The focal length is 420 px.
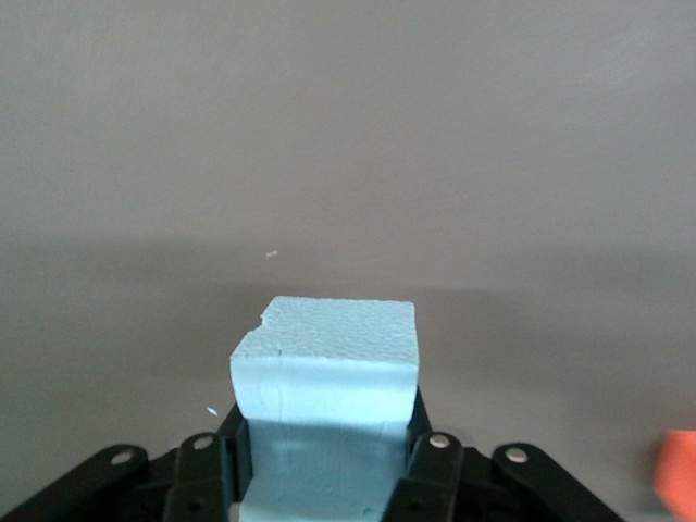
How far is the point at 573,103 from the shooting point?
27.6 cm

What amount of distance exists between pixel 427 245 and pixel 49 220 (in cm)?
28.3

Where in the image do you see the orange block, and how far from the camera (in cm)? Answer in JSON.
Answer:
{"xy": [680, 467], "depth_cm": 32.8}

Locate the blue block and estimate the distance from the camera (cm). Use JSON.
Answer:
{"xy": [327, 393], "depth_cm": 12.2}

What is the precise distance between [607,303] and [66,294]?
1.365ft

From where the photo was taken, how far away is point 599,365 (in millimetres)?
327

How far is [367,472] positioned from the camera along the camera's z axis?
0.126 meters

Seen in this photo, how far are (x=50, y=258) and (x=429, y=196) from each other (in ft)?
0.952

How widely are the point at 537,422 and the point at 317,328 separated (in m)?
0.280

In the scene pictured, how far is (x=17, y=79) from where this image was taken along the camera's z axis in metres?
0.286

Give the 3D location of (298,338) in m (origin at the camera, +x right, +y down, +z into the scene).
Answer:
(-0.017, 0.024, 0.135)

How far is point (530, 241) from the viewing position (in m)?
0.303

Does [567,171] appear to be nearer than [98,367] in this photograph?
Yes

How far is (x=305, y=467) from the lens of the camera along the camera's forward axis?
0.127m

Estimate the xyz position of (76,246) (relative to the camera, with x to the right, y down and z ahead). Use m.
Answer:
(-0.208, -0.012, 0.317)

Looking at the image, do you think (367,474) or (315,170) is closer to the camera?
(367,474)

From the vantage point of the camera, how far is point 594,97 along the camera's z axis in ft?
0.900

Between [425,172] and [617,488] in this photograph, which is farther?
[617,488]

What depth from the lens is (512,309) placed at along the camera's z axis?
31.7 cm
